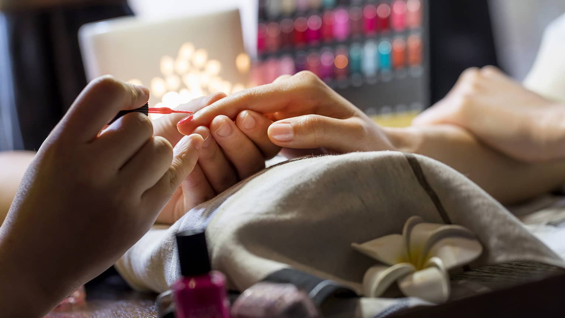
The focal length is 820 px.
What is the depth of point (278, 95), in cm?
52.4
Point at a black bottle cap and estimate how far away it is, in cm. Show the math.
Pixel: (193, 253)
Edges: (189, 230), (197, 276)
Size in pixels = √((197 - 189)² + (276 - 230)²) = 47 px
Physical size ≈ 2.1 cm
Depth = focal length · physical size / size in pixels = 820 · 2.1 / 47 = 36.6 cm
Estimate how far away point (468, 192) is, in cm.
44.2
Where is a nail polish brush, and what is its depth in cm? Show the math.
Pixel: (149, 111)
Edges: (108, 123), (191, 111)
Size in pixels = √((191 - 108)² + (123 - 111)²) = 84 px
Physical size ≈ 4.8 cm
Depth = focal length · physical size / size in pixels = 820 · 4.8 / 84 = 46.9 cm
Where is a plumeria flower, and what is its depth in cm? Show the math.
Pixel: (418, 259)
Edges: (365, 274), (480, 243)
Size in pixels = √((480 - 365)² + (274 - 243)²) = 119 px
Physical size ≈ 6.2 cm
Depth = focal length · physical size / size in pixels = 820 · 6.2 / 119 = 42.7 cm
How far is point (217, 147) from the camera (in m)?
0.511
